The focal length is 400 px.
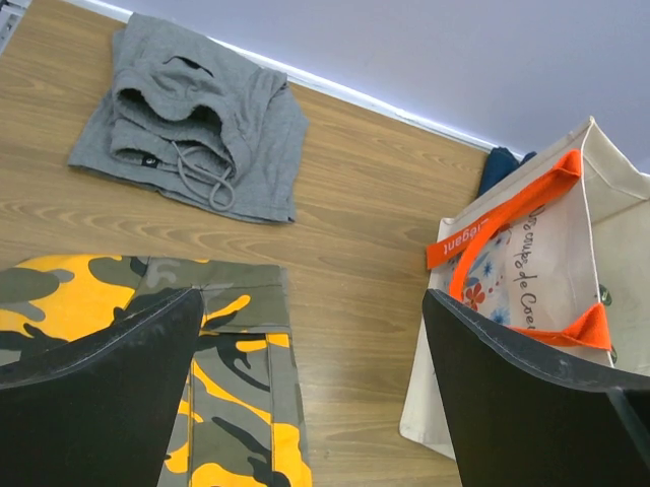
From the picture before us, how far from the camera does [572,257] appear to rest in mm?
354

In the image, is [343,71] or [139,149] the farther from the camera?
[343,71]

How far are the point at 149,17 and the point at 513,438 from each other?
653mm

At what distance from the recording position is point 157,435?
11.3 cm

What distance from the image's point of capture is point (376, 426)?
462 millimetres

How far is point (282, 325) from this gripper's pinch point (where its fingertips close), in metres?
0.280

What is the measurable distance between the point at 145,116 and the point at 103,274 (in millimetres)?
198

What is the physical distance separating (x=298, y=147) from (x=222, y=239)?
17.5 cm

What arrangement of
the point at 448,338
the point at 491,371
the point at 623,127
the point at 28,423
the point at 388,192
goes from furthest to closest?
the point at 623,127, the point at 388,192, the point at 448,338, the point at 491,371, the point at 28,423

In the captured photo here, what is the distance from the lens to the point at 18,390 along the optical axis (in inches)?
2.50

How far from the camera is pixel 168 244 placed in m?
0.451

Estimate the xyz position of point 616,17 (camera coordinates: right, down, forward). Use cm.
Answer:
(42.9, -34.2, 58.4)

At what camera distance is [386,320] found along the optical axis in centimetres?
52.9

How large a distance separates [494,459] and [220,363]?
0.333 meters

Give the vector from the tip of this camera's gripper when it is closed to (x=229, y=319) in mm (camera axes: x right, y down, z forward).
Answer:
(-92, 52, 246)

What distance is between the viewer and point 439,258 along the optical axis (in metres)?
0.561

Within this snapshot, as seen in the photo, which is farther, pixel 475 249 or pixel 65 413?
pixel 475 249

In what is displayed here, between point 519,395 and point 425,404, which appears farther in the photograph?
point 425,404

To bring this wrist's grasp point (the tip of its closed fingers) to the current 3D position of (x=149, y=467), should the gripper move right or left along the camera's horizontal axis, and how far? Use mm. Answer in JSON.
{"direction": "left", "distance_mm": 43}

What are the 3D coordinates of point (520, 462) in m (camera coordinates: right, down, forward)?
(0.037, 0.041, 0.076)

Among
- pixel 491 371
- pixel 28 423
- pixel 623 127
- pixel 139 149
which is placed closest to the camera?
pixel 28 423

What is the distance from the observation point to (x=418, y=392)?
49.3 centimetres

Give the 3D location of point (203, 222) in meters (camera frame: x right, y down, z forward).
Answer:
(-0.150, -0.031, 0.479)

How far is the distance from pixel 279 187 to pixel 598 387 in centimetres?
48.1

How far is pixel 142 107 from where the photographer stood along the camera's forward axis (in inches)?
18.27

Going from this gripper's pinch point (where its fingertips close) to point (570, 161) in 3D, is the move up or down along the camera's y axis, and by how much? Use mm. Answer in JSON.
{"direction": "up", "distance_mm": 106}

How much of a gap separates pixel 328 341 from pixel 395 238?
0.198 meters
